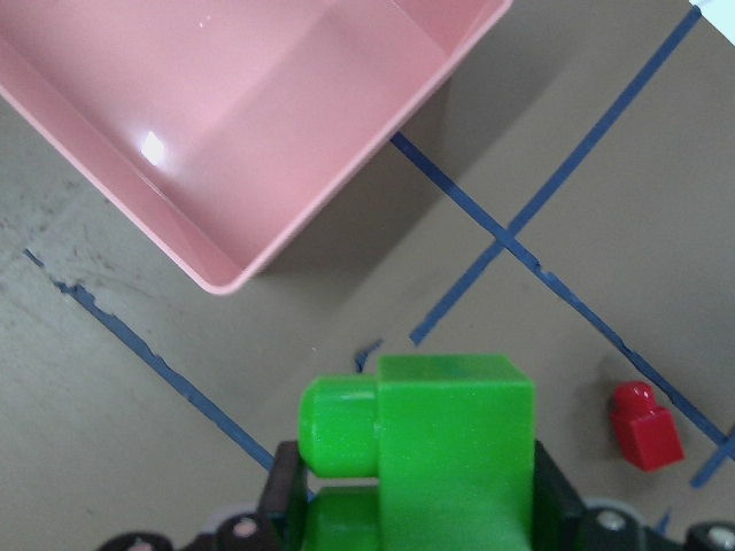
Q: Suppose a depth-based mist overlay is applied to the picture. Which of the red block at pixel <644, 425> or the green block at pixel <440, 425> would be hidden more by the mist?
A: the red block
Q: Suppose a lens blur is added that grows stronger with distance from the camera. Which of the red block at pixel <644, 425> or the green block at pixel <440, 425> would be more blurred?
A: the red block
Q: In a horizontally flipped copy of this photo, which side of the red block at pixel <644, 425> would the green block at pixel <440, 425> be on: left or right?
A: right
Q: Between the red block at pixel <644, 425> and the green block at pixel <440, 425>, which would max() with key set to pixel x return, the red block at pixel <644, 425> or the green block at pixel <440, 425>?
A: the red block
